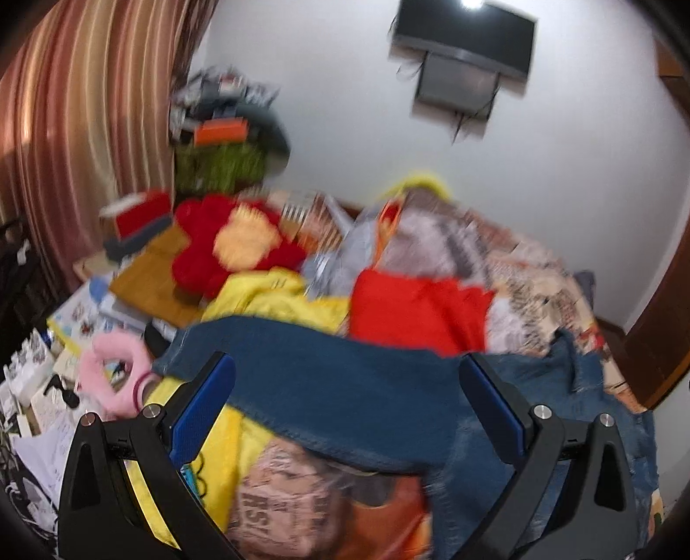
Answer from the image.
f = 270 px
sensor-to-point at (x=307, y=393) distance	28cm
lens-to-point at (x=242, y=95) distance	113cm
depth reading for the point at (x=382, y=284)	49cm
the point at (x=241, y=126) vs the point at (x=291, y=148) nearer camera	the point at (x=241, y=126)
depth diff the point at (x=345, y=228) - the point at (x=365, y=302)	51cm
